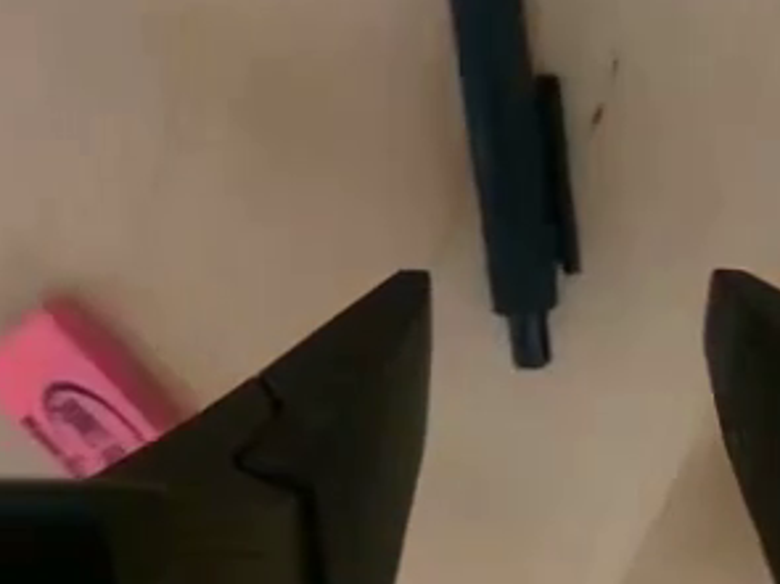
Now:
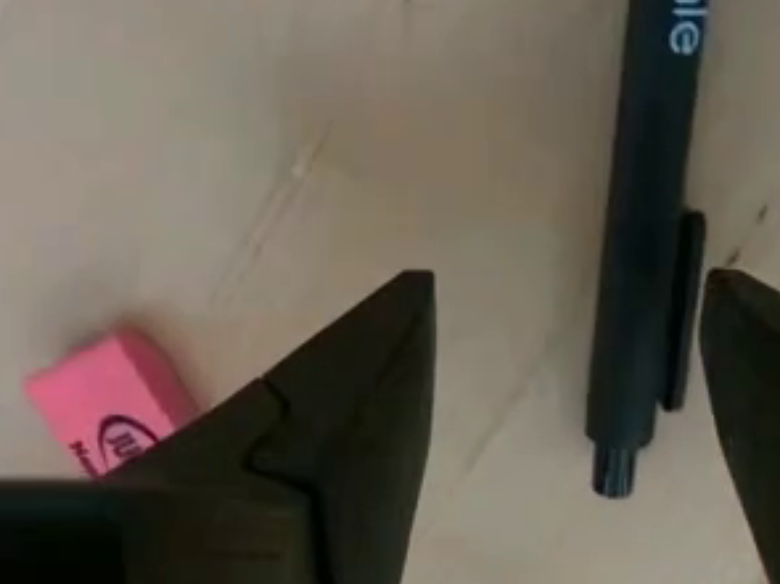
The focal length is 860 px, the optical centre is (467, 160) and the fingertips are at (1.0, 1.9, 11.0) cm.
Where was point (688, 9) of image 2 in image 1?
out of view
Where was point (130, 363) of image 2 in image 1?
[66, 336]
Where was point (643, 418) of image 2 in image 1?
[546, 283]
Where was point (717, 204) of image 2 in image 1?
[567, 65]
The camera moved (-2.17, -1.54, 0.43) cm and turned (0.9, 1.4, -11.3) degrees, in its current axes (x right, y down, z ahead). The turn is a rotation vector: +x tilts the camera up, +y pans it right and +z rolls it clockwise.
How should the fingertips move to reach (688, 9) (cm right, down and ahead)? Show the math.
In image 1: out of view, so can't triangulate
Estimated depth ≈ 10.8 cm
Right of the camera = (x - centre x) · depth / focal length = (688 - 467) · 10.8 / 860 = 2.8 cm
Down from the camera = (y - centre y) · depth / focal length = (9 - 160) · 10.8 / 860 = -1.9 cm
From the fingertips = (right, down, depth) - fingertips = (2.8, -1.9, 10.8) - (1.0, 1.9, 11.0) = (1.8, -3.8, -0.2) cm
Is that point where the fingertips would close? no
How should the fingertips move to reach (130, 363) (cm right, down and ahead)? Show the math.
In image 1: (66, 336)
Lens distortion: small
Corrected for the turn = (66, 336) rotated by (-0.9, -1.4, 11.3) degrees = (11, 267)
Shift in x = 11 - 130 = -119 px
Pixels from centre = 11 - 467 = -456 px
Depth = (focal length · move right - pixels from centre · move ahead) / shift = (860 · (-2.17) - (-456) · 0.43) / (-119) = (-1866.2 - (-196.08)) / (-119) = -1670.12 / (-119) = 14.0 cm
Right of the camera = (x - centre x) · depth / focal length = (130 - 467) · 14.0 / 860 = -5.5 cm
Down from the camera = (y - centre y) · depth / focal length = (363 - 160) · 14.0 / 860 = 3.3 cm
From the fingertips = (right, down, depth) - fingertips = (-5.5, 3.3, 14.0) - (1.0, 1.9, 11.0) = (-6.5, 1.4, 3.0) cm
Is that point where the fingertips would close? no
